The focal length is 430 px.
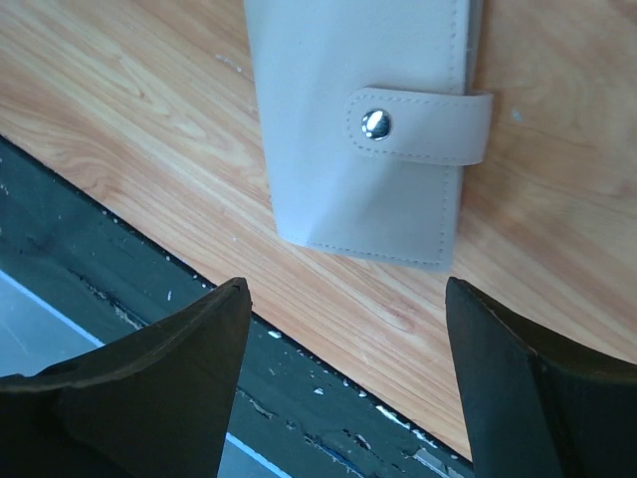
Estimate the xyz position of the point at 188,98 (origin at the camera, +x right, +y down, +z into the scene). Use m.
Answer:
(-0.056, -0.061, 0.189)

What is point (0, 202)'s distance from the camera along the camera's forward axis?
29.0 centimetres

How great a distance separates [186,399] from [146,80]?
153 mm

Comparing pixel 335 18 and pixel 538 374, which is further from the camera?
pixel 335 18

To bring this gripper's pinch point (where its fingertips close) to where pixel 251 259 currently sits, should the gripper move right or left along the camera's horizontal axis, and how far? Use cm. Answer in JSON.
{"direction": "left", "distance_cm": 3.8}

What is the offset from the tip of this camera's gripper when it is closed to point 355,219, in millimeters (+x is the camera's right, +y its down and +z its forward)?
(10, -24, 7)

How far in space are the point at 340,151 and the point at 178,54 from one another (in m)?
0.09

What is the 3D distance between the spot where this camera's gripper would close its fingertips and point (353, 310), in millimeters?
64

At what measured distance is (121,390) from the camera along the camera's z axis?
0.07 m

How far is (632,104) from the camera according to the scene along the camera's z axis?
0.12 metres

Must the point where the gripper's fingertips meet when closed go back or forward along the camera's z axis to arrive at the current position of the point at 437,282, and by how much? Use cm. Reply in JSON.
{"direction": "forward", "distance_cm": 3.2}

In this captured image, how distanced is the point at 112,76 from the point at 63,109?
45 millimetres

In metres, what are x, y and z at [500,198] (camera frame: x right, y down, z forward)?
(0.067, -0.015, 0.152)

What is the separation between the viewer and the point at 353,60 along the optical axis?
13.1cm

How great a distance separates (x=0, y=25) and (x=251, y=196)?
0.15 metres

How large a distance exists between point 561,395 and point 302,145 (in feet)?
0.38

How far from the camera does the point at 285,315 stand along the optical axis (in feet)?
0.76

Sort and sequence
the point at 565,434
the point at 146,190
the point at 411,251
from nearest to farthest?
the point at 565,434 < the point at 411,251 < the point at 146,190

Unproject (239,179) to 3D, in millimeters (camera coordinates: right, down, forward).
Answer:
(-36, -27, 200)

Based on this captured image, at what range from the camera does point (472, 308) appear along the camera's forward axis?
113 millimetres

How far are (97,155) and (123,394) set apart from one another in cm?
19.7

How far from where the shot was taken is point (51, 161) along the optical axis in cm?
25.1

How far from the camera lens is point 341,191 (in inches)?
6.04

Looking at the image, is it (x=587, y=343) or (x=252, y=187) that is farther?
(x=252, y=187)

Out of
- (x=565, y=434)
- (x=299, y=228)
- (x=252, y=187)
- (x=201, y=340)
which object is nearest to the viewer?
(x=565, y=434)

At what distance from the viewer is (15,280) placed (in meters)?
0.33

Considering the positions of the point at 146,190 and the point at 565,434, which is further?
the point at 146,190
